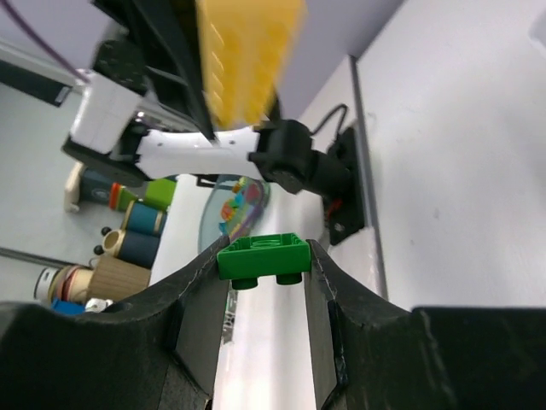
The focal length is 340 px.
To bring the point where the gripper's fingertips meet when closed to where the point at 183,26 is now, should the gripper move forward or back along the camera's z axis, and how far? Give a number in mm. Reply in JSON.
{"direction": "forward", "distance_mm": 50}

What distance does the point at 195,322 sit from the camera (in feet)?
0.279

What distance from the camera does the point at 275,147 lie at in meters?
0.443

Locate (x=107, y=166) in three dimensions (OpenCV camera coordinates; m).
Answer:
(-0.228, -0.048, 0.440)

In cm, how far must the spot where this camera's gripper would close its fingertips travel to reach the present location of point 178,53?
11.2

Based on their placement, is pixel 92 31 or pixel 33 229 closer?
pixel 92 31

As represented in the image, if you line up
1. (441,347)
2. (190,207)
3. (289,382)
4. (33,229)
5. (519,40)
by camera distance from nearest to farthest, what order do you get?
1. (441,347)
2. (519,40)
3. (289,382)
4. (190,207)
5. (33,229)

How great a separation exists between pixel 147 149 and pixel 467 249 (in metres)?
0.389

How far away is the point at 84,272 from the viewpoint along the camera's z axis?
2.030 metres

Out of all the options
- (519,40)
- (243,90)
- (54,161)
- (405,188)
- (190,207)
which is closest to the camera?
(243,90)

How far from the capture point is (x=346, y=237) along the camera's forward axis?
0.468 meters

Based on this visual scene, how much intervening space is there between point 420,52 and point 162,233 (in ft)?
7.554

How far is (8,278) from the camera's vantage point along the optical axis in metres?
2.057

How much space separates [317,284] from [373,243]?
340mm

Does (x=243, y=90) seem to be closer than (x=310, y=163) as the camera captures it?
Yes

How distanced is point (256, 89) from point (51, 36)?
2.350 ft

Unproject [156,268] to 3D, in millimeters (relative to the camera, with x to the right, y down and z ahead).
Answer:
(-831, 439, 2246)

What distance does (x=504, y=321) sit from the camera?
33 millimetres

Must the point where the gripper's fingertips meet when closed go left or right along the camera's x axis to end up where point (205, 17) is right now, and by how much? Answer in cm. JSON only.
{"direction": "left", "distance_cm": 2.0}

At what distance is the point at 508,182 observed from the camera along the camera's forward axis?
28.0cm

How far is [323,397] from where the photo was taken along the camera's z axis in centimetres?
8.0

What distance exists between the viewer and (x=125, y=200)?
241.4 cm

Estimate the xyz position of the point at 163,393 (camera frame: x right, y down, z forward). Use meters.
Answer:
(-0.025, 0.040, 0.070)

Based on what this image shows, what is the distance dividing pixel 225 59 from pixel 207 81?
0.059 feet

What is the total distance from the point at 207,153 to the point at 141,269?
199.9cm

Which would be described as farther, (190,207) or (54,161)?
(54,161)

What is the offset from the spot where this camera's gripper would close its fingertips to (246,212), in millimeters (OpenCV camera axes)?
(-77, 4, 688)
